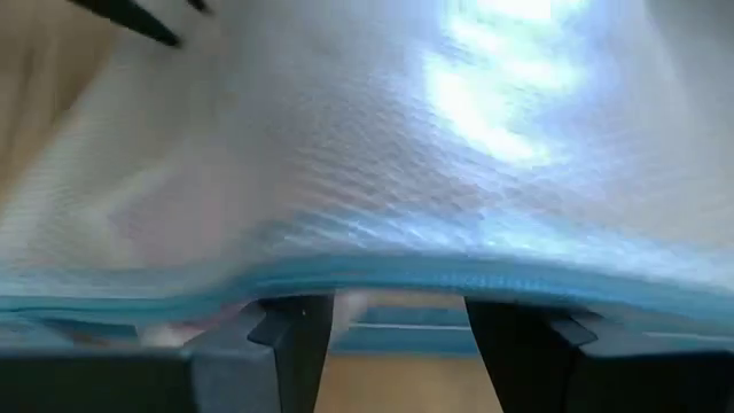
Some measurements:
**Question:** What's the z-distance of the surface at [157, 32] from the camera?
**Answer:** 6.5 inches.

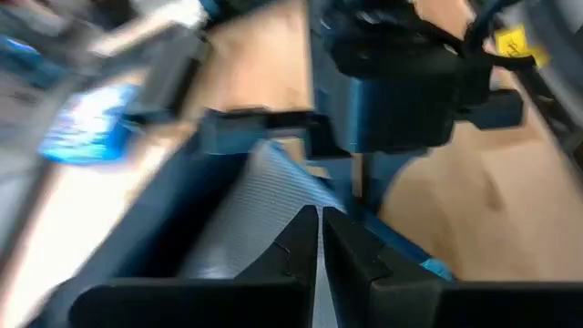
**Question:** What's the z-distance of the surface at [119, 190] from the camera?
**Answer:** 17.9 inches.

